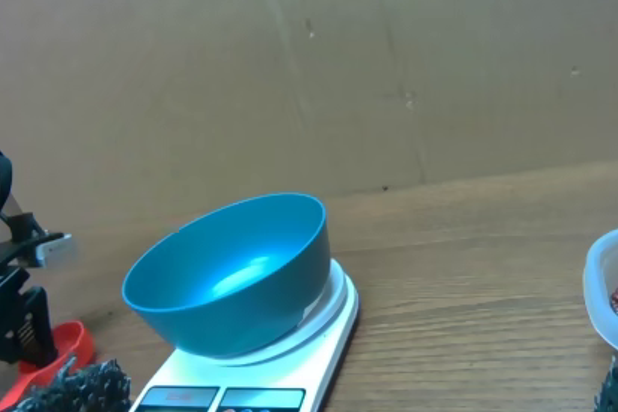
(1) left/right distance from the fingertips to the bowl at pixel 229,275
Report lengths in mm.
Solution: About 133 mm to the left.
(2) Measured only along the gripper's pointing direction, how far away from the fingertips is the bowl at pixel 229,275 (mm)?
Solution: 322 mm or so.
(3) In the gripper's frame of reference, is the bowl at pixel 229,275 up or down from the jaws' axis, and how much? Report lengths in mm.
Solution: It's 175 mm down.
